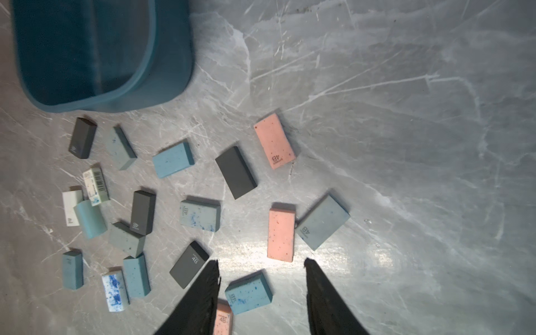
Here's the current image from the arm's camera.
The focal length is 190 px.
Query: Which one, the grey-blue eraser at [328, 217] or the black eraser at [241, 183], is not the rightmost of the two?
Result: the black eraser
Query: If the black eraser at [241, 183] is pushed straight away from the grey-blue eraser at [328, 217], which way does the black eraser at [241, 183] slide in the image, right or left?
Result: left
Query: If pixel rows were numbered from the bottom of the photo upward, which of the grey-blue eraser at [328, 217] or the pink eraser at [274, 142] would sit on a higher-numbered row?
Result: the pink eraser
